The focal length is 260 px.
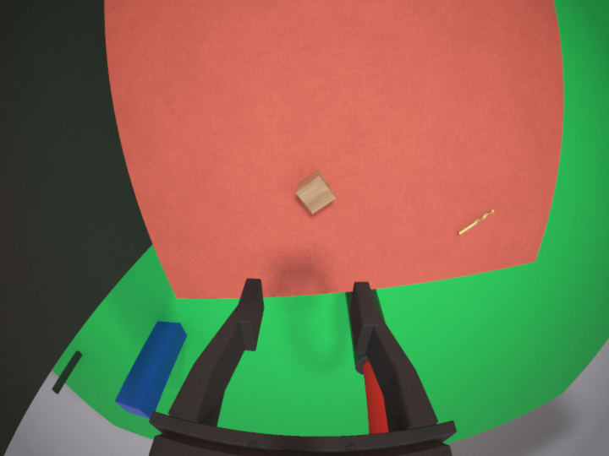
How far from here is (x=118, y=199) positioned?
1.843 ft

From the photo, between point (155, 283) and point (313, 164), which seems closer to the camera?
point (313, 164)

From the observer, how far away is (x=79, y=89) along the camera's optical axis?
0.387 metres

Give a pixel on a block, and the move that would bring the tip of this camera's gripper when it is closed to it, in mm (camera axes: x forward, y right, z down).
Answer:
[315, 192], offset (156, 11, -84)

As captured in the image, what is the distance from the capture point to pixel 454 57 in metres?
0.253

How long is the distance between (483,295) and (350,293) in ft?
3.542

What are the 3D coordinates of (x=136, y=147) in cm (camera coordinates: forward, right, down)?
(32.1, -24.9, -12.0)

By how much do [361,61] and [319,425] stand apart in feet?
9.010

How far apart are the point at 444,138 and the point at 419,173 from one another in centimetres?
6.1

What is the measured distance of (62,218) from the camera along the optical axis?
0.372 metres

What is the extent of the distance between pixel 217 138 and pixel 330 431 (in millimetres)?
2868

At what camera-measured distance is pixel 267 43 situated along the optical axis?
262mm

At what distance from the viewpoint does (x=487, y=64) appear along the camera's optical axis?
0.250 metres

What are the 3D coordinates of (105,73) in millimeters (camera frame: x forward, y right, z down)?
(461, -522, -405)

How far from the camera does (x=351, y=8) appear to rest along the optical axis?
0.237 metres

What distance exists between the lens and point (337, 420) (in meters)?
1.959

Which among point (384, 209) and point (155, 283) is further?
point (155, 283)

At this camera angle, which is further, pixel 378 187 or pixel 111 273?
pixel 111 273
